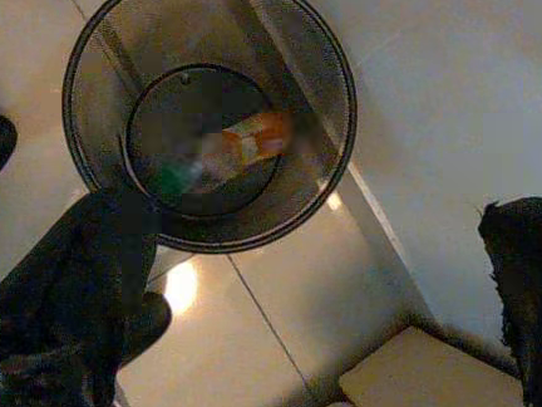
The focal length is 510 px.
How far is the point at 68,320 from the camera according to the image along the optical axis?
0.068 meters

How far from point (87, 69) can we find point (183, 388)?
0.444 meters

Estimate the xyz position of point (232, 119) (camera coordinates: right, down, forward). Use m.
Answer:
(-0.050, -0.111, 0.671)

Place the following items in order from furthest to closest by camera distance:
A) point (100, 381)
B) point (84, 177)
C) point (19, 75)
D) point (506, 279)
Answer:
point (19, 75), point (84, 177), point (506, 279), point (100, 381)

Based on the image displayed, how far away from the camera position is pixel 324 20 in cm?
45.4

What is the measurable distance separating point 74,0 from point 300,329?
0.529m

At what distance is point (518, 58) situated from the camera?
0.931 feet

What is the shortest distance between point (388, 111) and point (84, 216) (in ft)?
1.378

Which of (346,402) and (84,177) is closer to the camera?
(84,177)

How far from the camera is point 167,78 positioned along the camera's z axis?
0.656 m

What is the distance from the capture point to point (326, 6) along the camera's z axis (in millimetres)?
453

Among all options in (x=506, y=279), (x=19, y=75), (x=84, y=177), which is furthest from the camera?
(x=19, y=75)

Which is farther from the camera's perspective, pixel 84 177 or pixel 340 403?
pixel 340 403

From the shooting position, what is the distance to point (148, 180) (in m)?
0.652

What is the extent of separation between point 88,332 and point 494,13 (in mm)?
287

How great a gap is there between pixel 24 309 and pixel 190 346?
0.673 meters

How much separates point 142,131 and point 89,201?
0.593 m

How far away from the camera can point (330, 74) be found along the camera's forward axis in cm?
49.1

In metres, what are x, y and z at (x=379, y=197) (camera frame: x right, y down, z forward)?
(0.136, -0.007, 0.633)

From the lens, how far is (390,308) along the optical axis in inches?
28.54

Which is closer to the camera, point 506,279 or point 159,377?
point 506,279

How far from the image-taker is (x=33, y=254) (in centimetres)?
7.2

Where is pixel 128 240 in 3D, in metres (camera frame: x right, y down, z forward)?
(-0.024, 0.006, 0.088)
